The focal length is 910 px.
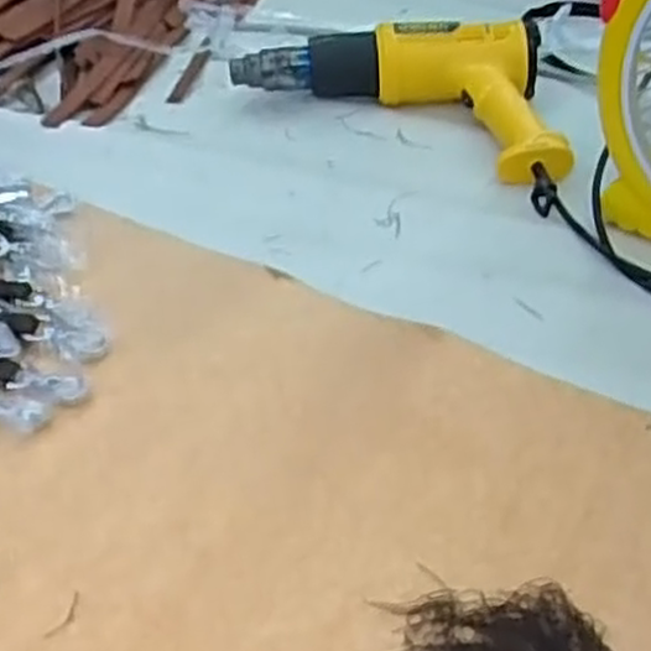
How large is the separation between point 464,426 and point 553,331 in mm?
114

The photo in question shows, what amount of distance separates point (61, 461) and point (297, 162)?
366 mm

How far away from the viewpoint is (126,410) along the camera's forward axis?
567mm

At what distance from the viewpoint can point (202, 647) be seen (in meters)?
0.430

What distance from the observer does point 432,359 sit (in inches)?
22.95

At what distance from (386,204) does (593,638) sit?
41.8cm

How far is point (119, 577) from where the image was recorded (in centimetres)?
46.9

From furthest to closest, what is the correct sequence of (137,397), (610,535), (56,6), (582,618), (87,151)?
(56,6) > (87,151) > (137,397) > (610,535) > (582,618)

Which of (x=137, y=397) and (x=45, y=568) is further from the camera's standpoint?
(x=137, y=397)

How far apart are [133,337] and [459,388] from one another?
0.714 ft

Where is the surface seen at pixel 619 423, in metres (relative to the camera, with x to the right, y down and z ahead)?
(0.177, 0.059, 0.526)

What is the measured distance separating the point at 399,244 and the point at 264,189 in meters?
0.133

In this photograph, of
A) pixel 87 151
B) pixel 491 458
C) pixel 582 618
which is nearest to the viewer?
pixel 582 618

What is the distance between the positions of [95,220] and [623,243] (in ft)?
1.310

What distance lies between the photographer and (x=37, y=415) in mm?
558

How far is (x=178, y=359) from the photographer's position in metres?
0.601

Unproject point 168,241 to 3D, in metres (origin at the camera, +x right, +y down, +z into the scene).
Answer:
(-0.114, -0.060, 0.707)

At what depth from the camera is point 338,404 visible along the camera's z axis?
22.10 inches

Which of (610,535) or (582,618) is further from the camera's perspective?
(610,535)

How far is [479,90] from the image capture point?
2.664ft

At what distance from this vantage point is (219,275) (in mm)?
669

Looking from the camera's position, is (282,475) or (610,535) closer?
(610,535)

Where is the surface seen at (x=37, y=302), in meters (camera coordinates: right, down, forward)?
(-0.188, -0.013, 0.640)
